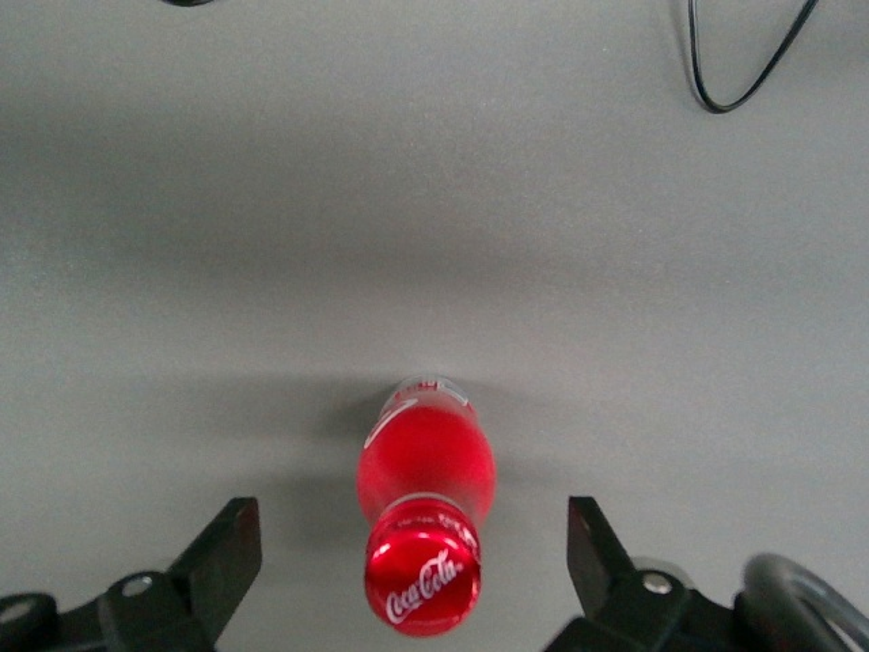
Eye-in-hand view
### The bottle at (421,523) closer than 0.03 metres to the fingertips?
no

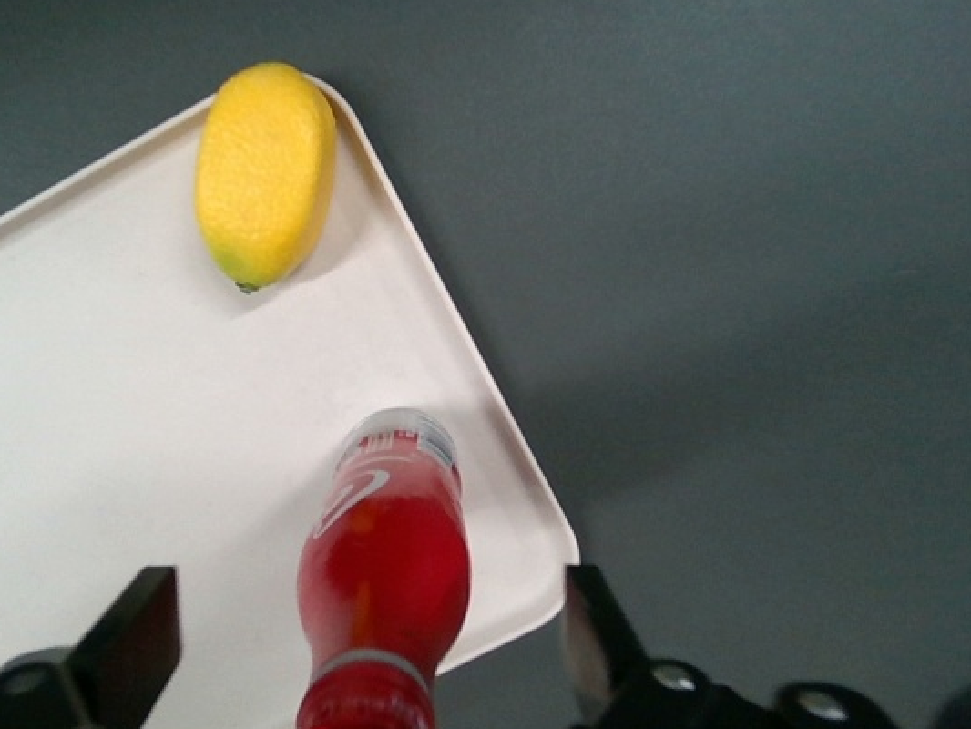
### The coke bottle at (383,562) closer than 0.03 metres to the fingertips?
yes

